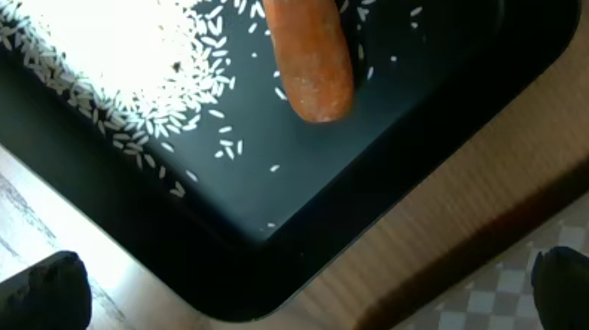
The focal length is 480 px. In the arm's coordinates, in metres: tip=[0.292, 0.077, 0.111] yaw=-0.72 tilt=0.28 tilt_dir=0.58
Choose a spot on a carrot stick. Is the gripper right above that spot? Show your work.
Carrot stick: at (313, 58)
Where the gripper would land: (286, 131)
Gap right in the picture ~ 0.009 m
Gap up in the picture ~ 0.033 m
Picture right, in the arm's axes = (cos(yaw), sin(yaw)) = (cos(-0.72), sin(-0.72)) = (0.752, -0.659)
Picture up, in the arm's axes = (-sin(yaw), cos(yaw)) = (0.659, 0.752)
Move = gap right * picture right + gap up * picture up = 0.009 * (0.752, -0.659) + 0.033 * (0.659, 0.752) = (0.029, 0.019) m
Goal = tip + move = (0.292, 0.077) + (0.029, 0.019) = (0.321, 0.096) m
Length of the move = sqrt(0.029**2 + 0.019**2) = 0.035 m
Lined up (within 0.02 m)? 0.035 >= 0.02, so no
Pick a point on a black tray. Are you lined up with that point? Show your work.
Black tray: at (204, 238)
Where the gripper would land: (286, 131)
Gap right in the picture ~ -0.037 m
Gap up in the picture ~ -0.049 m
Picture right, in the arm's axes = (cos(yaw), sin(yaw)) = (cos(-0.72), sin(-0.72)) = (0.752, -0.659)
Picture up, in the arm's axes = (-sin(yaw), cos(yaw)) = (0.659, 0.752)
Move = gap right * picture right + gap up * picture up = -0.037 * (0.752, -0.659) + (-0.049) * (0.659, 0.752) = (-0.060, -0.012) m
Goal = tip + move = (0.292, 0.077) + (-0.060, -0.012) = (0.232, 0.065) m
Length of the move = sqrt((-0.060)**2 + (-0.012)**2) = 0.061 m
Lined up (within 0.02 m)? 0.061 >= 0.02, so no
